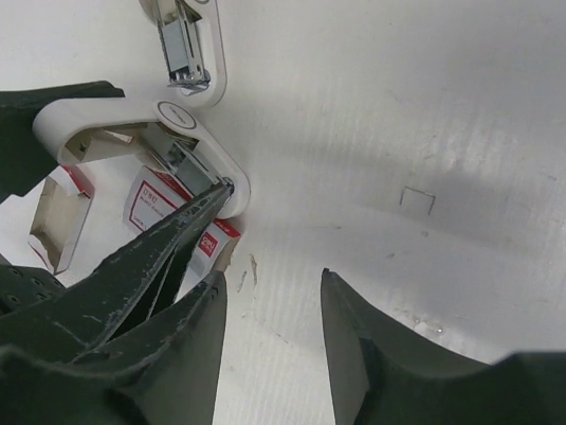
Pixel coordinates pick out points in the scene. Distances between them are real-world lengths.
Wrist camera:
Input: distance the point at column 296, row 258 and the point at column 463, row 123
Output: 9.0 centimeters.
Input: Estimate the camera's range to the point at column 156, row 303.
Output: 16.1 centimeters.
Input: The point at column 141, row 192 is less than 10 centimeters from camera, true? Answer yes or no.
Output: No.
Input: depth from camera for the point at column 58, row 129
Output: 15.3 centimeters.
